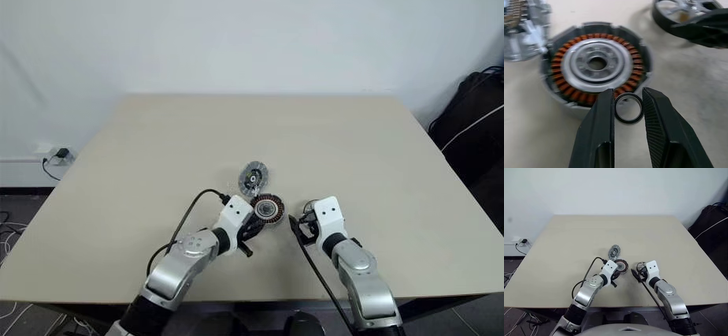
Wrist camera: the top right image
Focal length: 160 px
measured depth of the motor housing located at column 596, row 65: 14.4 cm
true distance pixel column 622, row 81 to the motor housing located at column 596, row 65: 3.2 cm
pixel column 589, row 104 depth beyond pixel column 663, row 113: 4.9 cm
